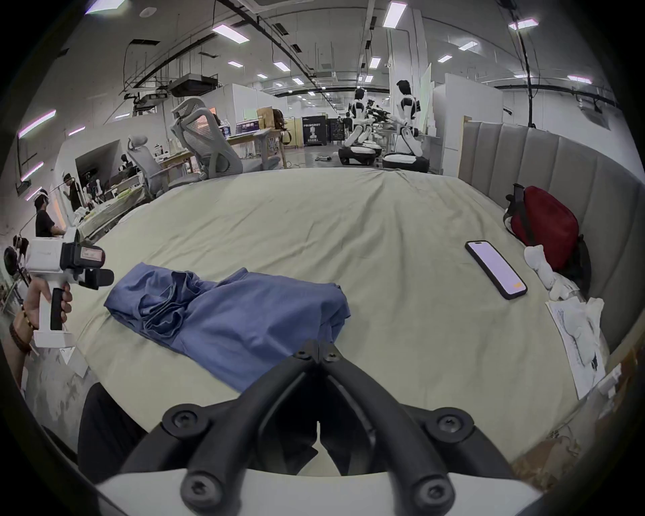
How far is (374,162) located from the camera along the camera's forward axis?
330.7cm

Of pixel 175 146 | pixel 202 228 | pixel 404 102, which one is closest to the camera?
pixel 202 228

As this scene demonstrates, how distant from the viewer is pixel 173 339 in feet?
0.61

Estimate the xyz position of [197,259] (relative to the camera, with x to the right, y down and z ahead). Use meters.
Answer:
(-0.258, 0.003, 0.339)

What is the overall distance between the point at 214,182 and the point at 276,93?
7836 millimetres

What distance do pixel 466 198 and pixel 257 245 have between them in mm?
735

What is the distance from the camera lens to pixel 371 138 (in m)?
3.42

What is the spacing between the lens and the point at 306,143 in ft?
21.46

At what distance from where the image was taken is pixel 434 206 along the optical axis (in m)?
0.50

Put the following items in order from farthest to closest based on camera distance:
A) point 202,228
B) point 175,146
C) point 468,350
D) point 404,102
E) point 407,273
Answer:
1. point 404,102
2. point 175,146
3. point 202,228
4. point 407,273
5. point 468,350

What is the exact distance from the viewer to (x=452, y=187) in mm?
670

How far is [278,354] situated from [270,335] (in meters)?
0.02

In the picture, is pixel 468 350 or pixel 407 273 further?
pixel 407 273

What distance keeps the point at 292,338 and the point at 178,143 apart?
2.76 metres

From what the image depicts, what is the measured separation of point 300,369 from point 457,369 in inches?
7.66

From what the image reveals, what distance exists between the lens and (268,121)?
1584 mm

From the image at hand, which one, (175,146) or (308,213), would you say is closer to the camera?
(308,213)

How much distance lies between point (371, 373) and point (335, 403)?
126mm

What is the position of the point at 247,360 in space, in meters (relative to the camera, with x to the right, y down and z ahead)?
(-0.071, 0.096, 0.155)

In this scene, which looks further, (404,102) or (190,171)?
(190,171)

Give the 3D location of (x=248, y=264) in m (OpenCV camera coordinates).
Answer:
(-0.130, 0.012, 0.321)

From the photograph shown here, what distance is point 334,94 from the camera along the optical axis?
5.44 m

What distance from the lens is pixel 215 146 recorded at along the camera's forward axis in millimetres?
934
